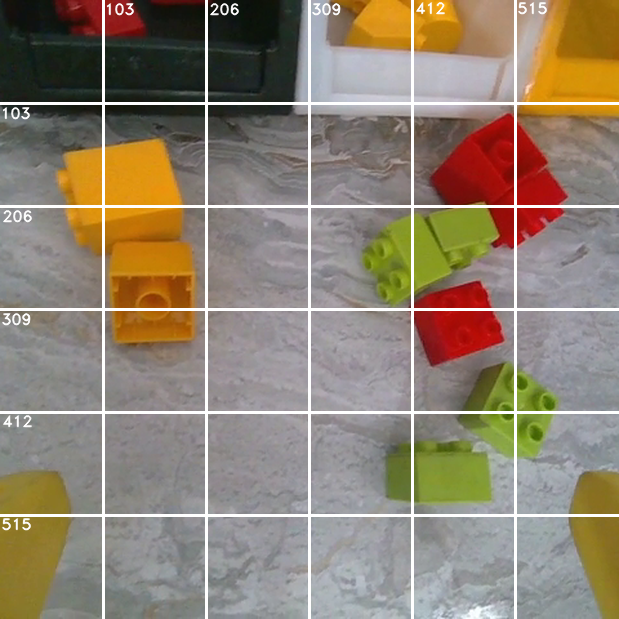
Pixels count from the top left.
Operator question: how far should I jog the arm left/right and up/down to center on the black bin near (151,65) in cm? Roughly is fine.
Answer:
7 cm left, 7 cm up
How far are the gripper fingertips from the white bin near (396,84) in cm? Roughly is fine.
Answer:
~21 cm
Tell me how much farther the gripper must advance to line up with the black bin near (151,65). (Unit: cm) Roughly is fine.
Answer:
~16 cm
